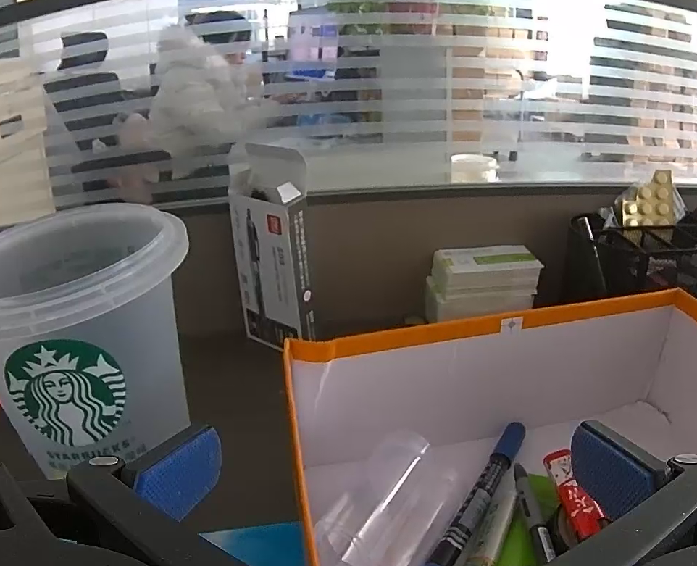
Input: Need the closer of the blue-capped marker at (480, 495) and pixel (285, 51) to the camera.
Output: The blue-capped marker at (480, 495)
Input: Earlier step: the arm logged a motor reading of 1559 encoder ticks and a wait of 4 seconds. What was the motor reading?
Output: 1559 encoder ticks
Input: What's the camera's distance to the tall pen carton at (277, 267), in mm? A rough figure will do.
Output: 448 mm
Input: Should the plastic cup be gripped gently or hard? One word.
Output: Gently
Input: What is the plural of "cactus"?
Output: The plural of "cactus" is "cacti" or "cactuses".
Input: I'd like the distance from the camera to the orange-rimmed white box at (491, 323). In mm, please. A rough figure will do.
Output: 326 mm
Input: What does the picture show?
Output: A gripper's two blue-padded jaws are over a desk with a clear plastic cup, an open box of pens and some small cartons, in front of a striped glass partition.
